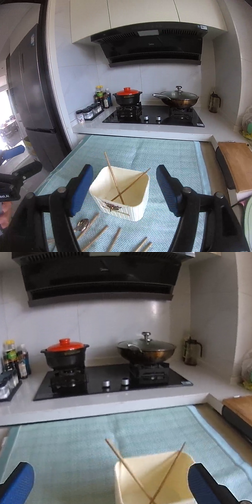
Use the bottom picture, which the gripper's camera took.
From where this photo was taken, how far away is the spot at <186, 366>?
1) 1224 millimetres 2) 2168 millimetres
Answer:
1) 1224 millimetres
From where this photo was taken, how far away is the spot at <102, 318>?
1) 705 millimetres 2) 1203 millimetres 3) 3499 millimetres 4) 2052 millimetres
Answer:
2) 1203 millimetres
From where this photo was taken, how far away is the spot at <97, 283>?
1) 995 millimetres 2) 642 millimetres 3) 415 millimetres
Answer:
1) 995 millimetres
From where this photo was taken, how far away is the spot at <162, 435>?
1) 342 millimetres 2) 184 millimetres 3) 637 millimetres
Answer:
3) 637 millimetres
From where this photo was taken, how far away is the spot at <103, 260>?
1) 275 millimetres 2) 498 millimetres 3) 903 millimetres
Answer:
3) 903 millimetres
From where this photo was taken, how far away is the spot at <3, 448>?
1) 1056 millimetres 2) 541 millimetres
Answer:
2) 541 millimetres
